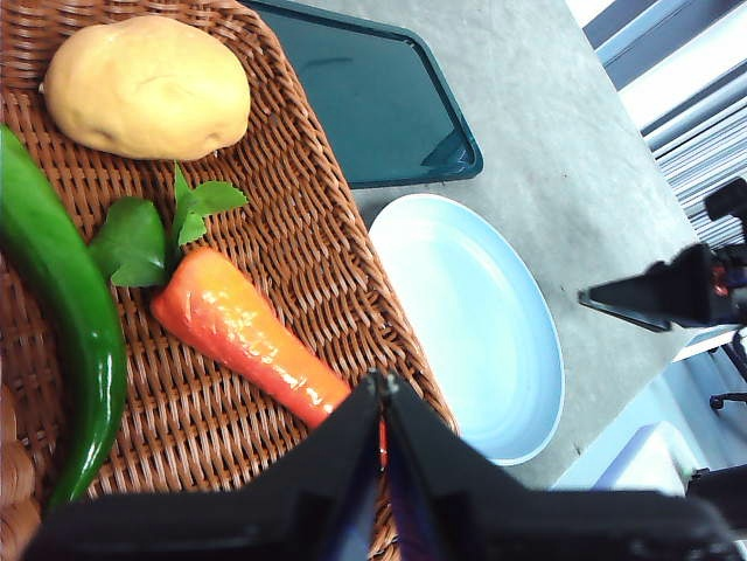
If the camera were rotated 180 degrees about its viewing axis, would the potato appear to the right of the gripper? Answer: Yes.
Tearing strips off a print of this image starting at its bottom, which of the carrot or the potato is torn away first? Answer: The carrot.
Taking the top-left corner as the origin, which would have the minimum y pixel coordinate, the carrot or the potato? Answer: The potato.
Is the carrot closer to the image's left edge than to its right edge? Answer: Yes.
If the gripper closed right now aiming at the potato, on which side of the gripper, from the camera's view, would the potato be left behind, left or right? Answer: Left.
